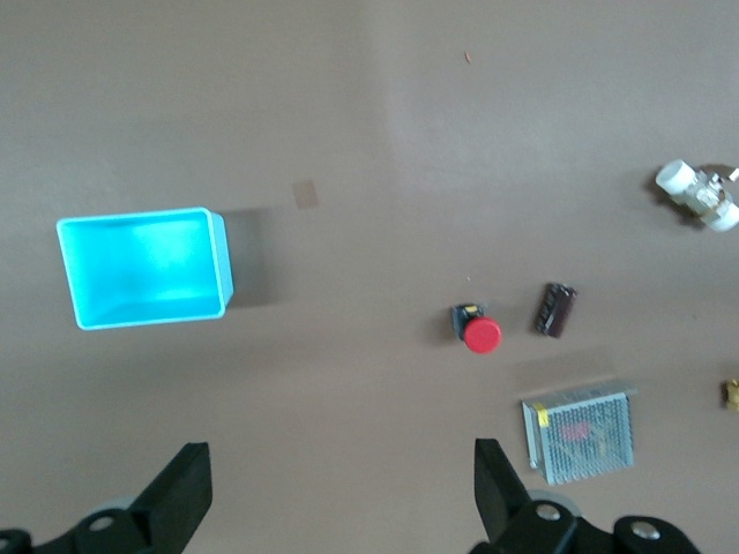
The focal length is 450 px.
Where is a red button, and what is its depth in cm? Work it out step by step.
Location: (483, 335)
Opposite edges: (469, 322), (496, 348)
Size in pixels = √((496 - 469)² + (348 - 322)²) = 37 px
Physical size ≈ 4.1 cm
Distance = focal length × physical size / size in pixels = 450 × 4.1 / 37 = 49.9 cm
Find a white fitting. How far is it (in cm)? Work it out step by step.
Location: (676, 176)
Opposite edges: (664, 166), (686, 188)
Size in pixels = √((686 - 664)² + (188 - 166)²) = 31 px
Physical size ≈ 3.5 cm
Distance = focal length × physical size / size in pixels = 450 × 3.5 / 31 = 50.8 cm
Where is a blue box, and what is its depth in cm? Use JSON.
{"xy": [150, 268], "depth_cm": 50.4}
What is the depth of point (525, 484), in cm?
58.7
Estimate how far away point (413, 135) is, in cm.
49.7
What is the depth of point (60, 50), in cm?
46.0
